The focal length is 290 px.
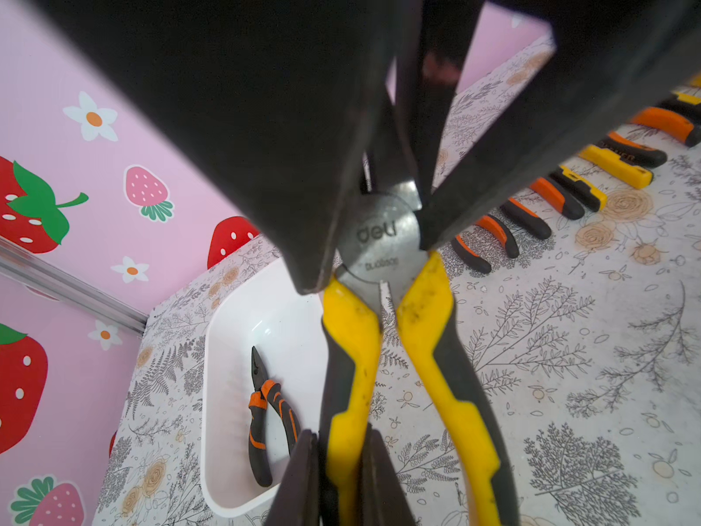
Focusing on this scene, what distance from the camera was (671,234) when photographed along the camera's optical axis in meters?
0.229

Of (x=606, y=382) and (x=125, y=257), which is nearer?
(x=606, y=382)

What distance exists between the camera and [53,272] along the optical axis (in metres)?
0.529

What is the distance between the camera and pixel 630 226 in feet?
0.811

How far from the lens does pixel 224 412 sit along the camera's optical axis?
31.0 cm

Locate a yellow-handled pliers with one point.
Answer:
(421, 328)

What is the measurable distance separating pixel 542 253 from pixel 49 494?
2.286 ft

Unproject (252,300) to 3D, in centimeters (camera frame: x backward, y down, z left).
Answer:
(-40.0, 4.9, 13.4)

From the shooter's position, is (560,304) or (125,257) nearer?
(560,304)

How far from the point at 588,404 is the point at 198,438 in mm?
408

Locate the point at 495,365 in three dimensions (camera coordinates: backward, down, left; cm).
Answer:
(-24.2, 8.0, -12.0)

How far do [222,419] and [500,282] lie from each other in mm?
308

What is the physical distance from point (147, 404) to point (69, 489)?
0.152 m

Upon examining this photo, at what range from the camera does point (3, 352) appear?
441 millimetres

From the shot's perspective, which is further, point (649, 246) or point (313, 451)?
point (649, 246)

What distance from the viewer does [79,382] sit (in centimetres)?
50.3

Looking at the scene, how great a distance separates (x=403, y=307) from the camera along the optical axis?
2.72 inches

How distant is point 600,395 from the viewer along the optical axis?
0.656 ft
